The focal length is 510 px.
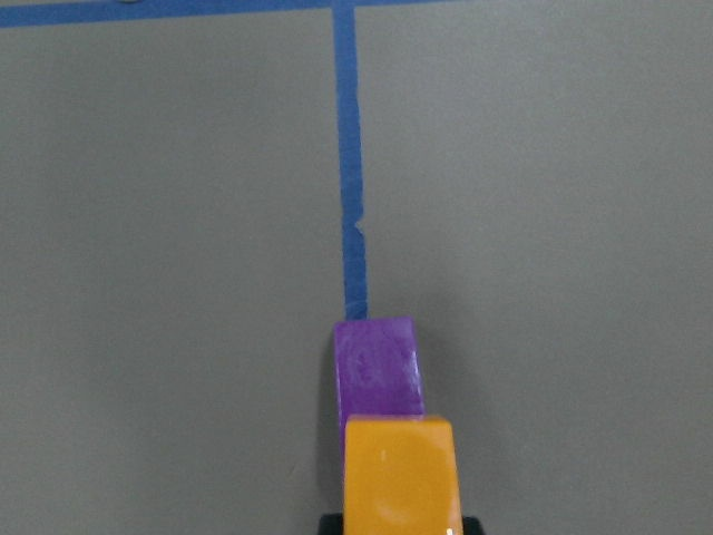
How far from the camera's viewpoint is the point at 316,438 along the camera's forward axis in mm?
213

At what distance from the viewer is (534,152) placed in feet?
0.735

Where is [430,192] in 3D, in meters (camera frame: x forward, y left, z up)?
(0.223, -0.031, 0.032)

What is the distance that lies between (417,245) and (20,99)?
188 mm

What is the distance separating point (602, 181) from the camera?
222mm

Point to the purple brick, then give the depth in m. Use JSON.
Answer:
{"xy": [379, 365], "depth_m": 0.193}

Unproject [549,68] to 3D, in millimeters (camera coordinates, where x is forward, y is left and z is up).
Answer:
(227, -85, 87)

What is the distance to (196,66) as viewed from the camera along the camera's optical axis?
9.02 inches

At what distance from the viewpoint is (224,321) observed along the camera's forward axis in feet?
0.717

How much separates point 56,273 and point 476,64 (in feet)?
0.670

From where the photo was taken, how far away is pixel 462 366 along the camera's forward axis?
21.6 centimetres

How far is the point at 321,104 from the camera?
22.7 cm

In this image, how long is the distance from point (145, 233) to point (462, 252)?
13.7 centimetres

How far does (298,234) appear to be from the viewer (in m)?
0.222

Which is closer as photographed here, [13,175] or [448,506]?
[448,506]

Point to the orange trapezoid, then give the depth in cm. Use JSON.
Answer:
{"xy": [400, 480], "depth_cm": 14.0}

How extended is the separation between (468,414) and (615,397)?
0.062 m

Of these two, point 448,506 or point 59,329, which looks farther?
point 59,329
